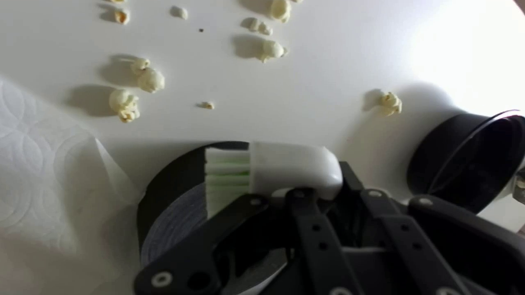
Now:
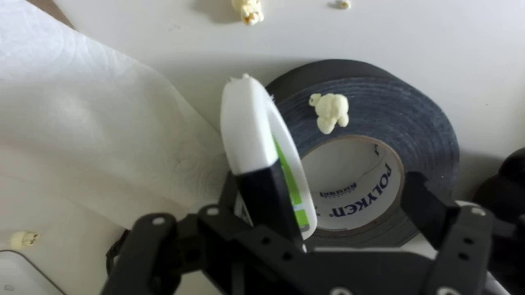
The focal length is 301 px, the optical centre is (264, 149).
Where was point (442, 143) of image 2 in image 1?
hidden
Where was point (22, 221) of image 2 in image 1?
out of view
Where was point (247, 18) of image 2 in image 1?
[125, 118]
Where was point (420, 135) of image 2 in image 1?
hidden
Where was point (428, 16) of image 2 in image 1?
[272, 114]
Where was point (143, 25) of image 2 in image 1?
[7, 119]
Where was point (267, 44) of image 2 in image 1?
[144, 133]
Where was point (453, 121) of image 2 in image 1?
hidden
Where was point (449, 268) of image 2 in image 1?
on the gripper
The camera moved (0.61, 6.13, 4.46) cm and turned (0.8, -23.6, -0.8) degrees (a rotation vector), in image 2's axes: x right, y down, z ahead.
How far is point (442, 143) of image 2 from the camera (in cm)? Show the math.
Same point in image 1: hidden, so can't triangulate
Depth ≈ 19.2 cm
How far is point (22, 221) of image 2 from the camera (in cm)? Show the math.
Same point in image 1: out of view, so can't triangulate
Depth ≈ 26.3 cm
